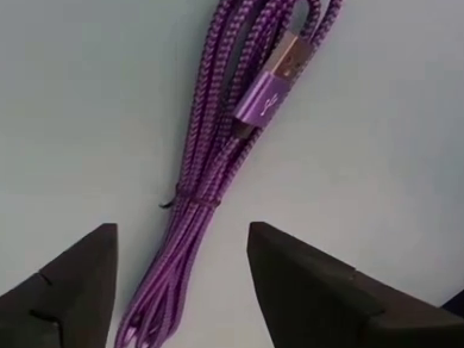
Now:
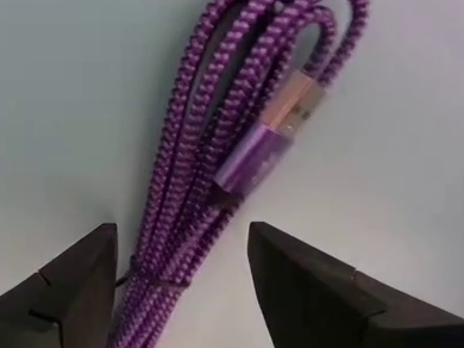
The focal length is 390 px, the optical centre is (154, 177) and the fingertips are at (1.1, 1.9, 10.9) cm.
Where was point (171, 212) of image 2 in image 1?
[204, 143]
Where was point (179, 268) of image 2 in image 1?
[211, 188]
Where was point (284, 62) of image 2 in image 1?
[284, 30]
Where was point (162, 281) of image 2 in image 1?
[199, 199]
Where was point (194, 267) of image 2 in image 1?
[222, 189]
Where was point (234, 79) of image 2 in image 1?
[245, 41]
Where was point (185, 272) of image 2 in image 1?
[215, 192]
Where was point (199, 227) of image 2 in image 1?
[224, 153]
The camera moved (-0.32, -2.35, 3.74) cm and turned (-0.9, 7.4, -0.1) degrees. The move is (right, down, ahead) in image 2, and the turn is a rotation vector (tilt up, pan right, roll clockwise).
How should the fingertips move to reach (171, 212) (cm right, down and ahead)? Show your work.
In image 1: (204, 143)
Lens distortion: small
Without the rotation = (204, 143) rotated by (0.9, -7.4, 0.1) degrees = (153, 137)
Disparity in y = 137 - 212 = -75 px
Pixels from centre = 137 - 177 = -40 px
Depth = (focal length × move down - pixels from centre × move ahead) / disparity = (390 × (-2.35) - (-40) × 3.74) / (-75) = (-916.5 - (-149.6)) / (-75) = -766.9 / (-75) = 10.2 cm
Right of the camera = (x - centre x) × depth / focal length = (171 - 154) × 10.2 / 390 = 0.4 cm
Down from the camera = (y - centre y) × depth / focal length = (212 - 177) × 10.2 / 390 = 0.9 cm
Offset = (right, down, depth) - fingertips = (0.4, 0.9, 10.2) - (1.1, 1.9, 10.9) = (-0.7, -1.0, -0.7) cm
Would the fingertips close on that exact spot? maybe
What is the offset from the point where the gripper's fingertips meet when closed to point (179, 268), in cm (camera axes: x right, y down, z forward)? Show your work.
In image 1: (211, 188)
Lens distortion: small
Without the rotation = (211, 188) rotated by (0.9, -7.4, 0.1) degrees = (160, 182)
Disparity in y = 182 - 268 = -86 px
Pixels from centre = 182 - 177 = 5 px
Depth = (focal length × move down - pixels from centre × move ahead) / disparity = (390 × (-2.35) - 5 × 3.74) / (-86) = (-916.5 - 18.7) / (-86) = -935.2 / (-86) = 10.9 cm
Right of the camera = (x - centre x) × depth / focal length = (179 - 154) × 10.9 / 390 = 0.7 cm
Down from the camera = (y - centre y) × depth / focal length = (268 - 177) × 10.9 / 390 = 2.5 cm
Offset = (right, down, depth) - fingertips = (0.7, 2.5, 10.9) - (1.1, 1.9, 10.9) = (-0.4, 0.6, 0.0) cm
Would the fingertips close on that exact spot? yes
